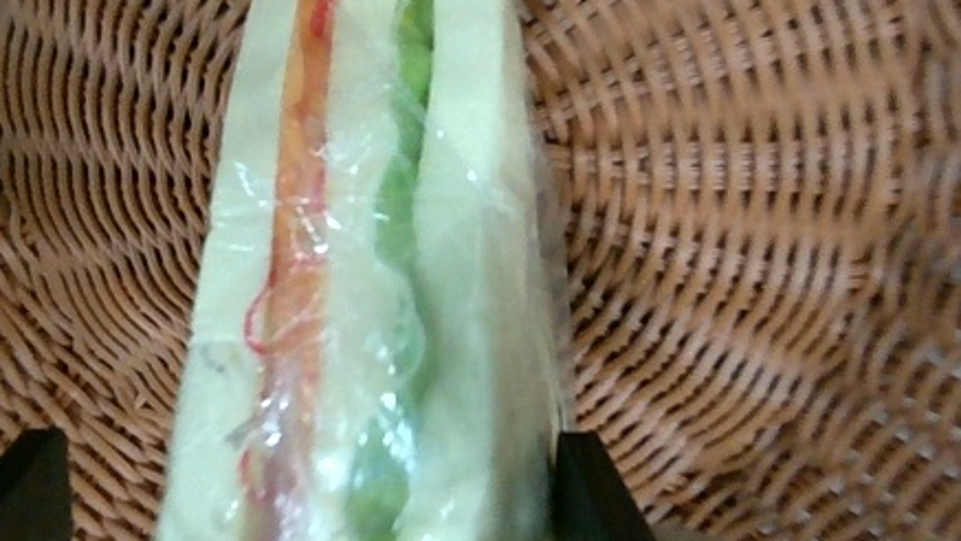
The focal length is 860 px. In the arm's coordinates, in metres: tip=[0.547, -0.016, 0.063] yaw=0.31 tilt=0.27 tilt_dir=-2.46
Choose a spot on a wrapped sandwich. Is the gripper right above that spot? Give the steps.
Wrapped sandwich: pixel (377, 359)
Going straight down, the gripper lands at: (318, 445)
Gap right in the picture: about 0.019 m
Gap up in the picture: about 0.033 m
Picture right, in the arm's axes = (cos(yaw), sin(yaw)) = (cos(0.31), sin(0.31)) = (0.952, 0.305)
Picture up, in the arm's axes = (-sin(yaw), cos(yaw)) = (-0.305, 0.952)
Move = gap right * picture right + gap up * picture up = 0.019 * (0.952, 0.305) + 0.033 * (-0.305, 0.952) = (0.008, 0.037) m
New position = tip + move = (0.547, -0.016) + (0.008, 0.037) = (0.555, 0.021) m
Length of the move = sqrt(0.008^2 + 0.037^2) = 0.038 m
Lined up (within 0.02 m)? 0.038 >= 0.02, so no
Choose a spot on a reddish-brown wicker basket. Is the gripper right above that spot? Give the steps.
Reddish-brown wicker basket: pixel (728, 73)
Going straight down, the gripper lands at: (318, 445)
Gap right in the picture: about 0.074 m
Gap up in the picture: about 0.067 m
Picture right, in the arm's axes = (cos(yaw), sin(yaw)) = (cos(0.31), sin(0.31)) = (0.952, 0.305)
Picture up, in the arm's axes = (-sin(yaw), cos(yaw)) = (-0.305, 0.952)
Move = gap right * picture right + gap up * picture up = 0.074 * (0.952, 0.305) + 0.067 * (-0.305, 0.952) = (0.050, 0.086) m
New position = tip + move = (0.547, -0.016) + (0.050, 0.086) = (0.597, 0.070) m
Length of the move = sqrt(0.050^2 + 0.086^2) = 0.099 m
Lined up (within 0.02 m)? 0.099 >= 0.02, so no
